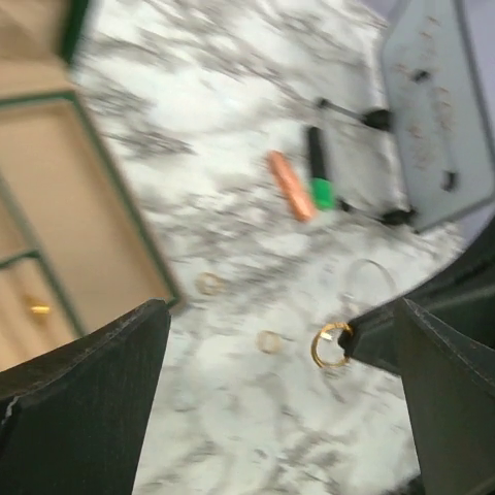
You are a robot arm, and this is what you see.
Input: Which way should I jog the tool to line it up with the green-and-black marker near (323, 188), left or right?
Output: right
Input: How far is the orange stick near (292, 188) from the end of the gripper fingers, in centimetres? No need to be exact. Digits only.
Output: 36
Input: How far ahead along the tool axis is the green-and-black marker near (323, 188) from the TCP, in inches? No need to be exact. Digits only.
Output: 12
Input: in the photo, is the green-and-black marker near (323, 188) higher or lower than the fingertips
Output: higher
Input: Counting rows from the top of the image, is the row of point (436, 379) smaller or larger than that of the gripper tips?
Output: larger
